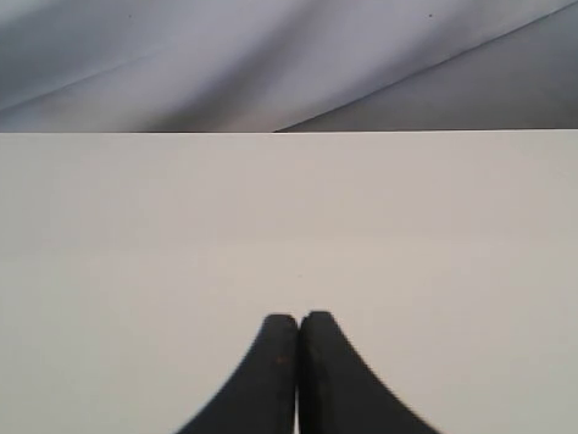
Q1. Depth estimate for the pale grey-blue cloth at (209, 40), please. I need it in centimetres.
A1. 88

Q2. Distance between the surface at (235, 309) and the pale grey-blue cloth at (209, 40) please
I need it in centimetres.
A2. 57

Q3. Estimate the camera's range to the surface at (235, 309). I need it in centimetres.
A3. 42

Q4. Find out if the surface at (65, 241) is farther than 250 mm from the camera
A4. Yes.

